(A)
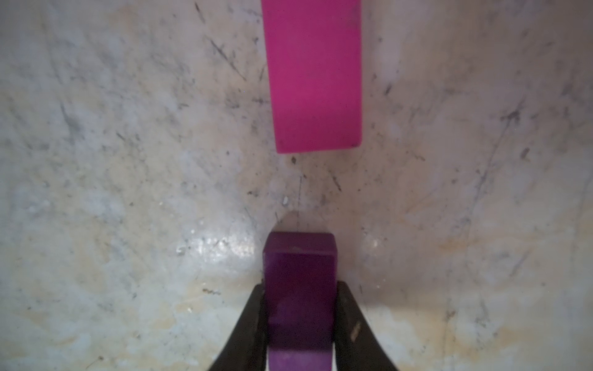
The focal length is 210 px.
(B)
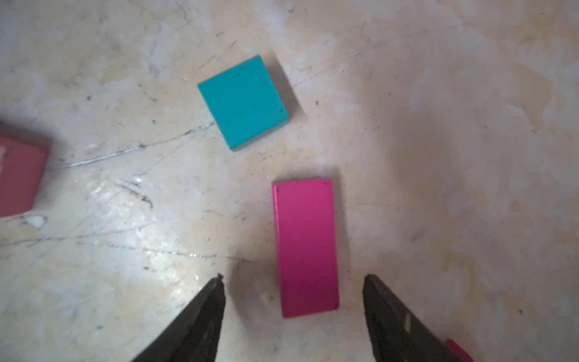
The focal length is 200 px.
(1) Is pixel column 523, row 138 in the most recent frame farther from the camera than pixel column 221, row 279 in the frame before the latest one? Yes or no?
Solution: yes
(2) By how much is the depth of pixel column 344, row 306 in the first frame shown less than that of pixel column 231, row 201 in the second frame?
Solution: 0.026 meters
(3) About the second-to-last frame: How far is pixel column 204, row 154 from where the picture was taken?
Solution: 0.087 meters
